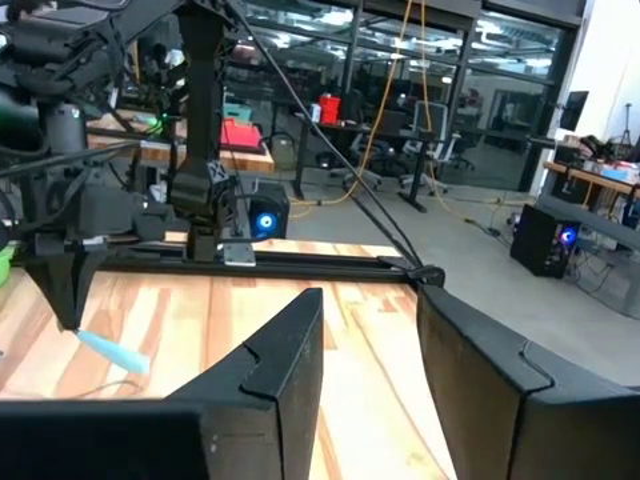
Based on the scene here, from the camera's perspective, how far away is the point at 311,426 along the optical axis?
0.086m

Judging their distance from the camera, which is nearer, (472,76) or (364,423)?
(364,423)

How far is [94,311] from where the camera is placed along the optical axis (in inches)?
22.43

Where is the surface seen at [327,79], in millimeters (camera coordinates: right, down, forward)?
(84, -1753, 4732)

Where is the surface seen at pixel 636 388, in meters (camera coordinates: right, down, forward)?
(1.572, 0.739, 2.070)

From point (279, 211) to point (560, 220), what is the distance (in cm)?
217.4

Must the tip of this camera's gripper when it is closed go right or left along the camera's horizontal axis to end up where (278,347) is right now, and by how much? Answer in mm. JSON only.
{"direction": "left", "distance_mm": 23}

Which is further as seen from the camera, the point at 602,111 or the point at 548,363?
the point at 602,111

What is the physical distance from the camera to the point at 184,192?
636 millimetres

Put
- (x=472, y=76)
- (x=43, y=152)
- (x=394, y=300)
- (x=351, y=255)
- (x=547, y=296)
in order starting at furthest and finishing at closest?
(x=472, y=76)
(x=547, y=296)
(x=351, y=255)
(x=394, y=300)
(x=43, y=152)

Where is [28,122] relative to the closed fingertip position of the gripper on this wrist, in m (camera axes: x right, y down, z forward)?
(-0.247, -0.112, 0.245)

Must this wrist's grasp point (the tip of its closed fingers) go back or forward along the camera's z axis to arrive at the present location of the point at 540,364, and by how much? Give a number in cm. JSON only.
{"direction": "back", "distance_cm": 4.2}

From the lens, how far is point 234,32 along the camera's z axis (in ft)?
1.934

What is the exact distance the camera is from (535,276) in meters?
3.305

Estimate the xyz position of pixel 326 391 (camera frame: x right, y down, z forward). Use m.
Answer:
(0.007, 0.168, 0.485)

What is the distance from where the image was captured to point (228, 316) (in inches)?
23.80

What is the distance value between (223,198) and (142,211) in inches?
8.94

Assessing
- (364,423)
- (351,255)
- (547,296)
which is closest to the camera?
(364,423)

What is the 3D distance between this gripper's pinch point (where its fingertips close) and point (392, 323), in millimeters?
557

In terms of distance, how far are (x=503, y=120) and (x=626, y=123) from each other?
1.282 metres

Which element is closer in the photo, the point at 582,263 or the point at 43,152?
the point at 43,152

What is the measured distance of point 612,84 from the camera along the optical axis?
4376mm

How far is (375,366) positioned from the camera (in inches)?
21.38

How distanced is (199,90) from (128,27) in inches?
6.54

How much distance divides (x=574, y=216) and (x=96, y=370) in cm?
356.6

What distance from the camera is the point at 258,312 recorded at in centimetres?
62.3

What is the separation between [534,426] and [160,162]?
1.724 meters
